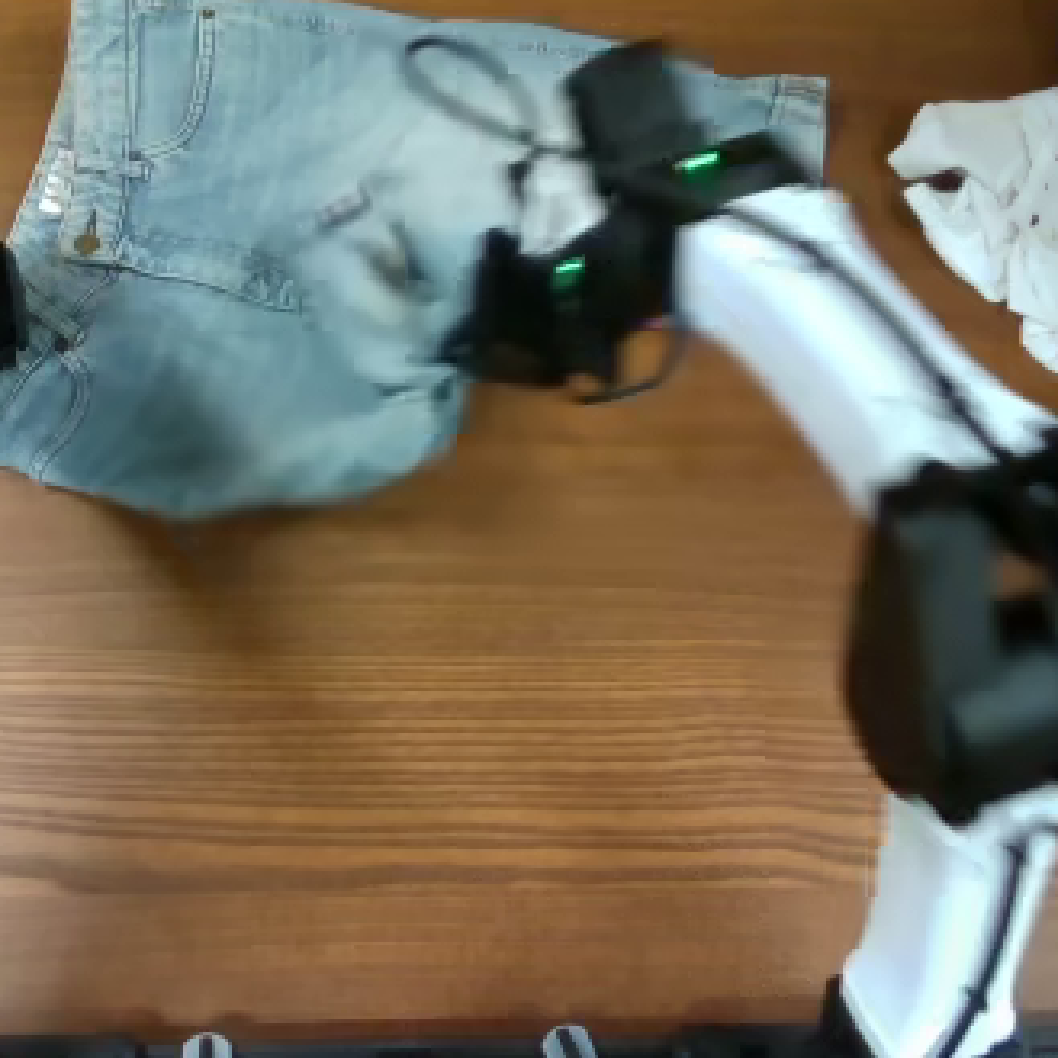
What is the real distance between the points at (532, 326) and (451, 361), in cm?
9.1
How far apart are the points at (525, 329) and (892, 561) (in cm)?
33.8
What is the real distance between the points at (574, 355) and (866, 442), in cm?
29.0
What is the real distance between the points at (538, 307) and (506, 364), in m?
0.04
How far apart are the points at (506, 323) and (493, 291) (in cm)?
1.9
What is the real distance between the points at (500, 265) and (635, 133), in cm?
11.4
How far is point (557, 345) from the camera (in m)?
0.80
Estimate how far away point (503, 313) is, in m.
0.79
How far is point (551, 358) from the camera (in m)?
0.80
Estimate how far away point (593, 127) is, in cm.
73.4
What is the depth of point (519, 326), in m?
0.80
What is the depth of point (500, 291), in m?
0.79
